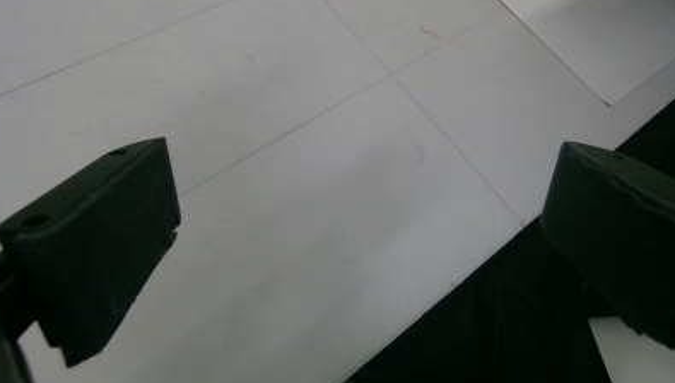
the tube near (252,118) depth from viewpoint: Not in the image
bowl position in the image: Bowl not found
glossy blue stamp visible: No
